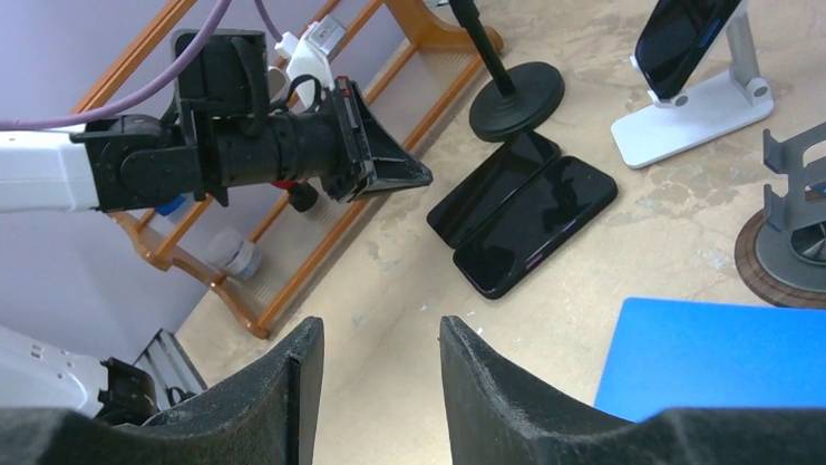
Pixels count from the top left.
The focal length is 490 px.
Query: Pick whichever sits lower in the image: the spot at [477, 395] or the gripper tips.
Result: The spot at [477, 395].
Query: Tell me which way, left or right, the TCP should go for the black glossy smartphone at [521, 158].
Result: Right.
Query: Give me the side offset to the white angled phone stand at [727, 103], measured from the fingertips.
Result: 280 mm to the right.
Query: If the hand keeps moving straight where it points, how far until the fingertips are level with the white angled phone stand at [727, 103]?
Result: Approximately 272 mm.
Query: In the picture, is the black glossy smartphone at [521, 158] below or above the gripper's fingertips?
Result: Above.
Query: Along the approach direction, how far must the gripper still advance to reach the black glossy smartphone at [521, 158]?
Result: Approximately 321 mm.
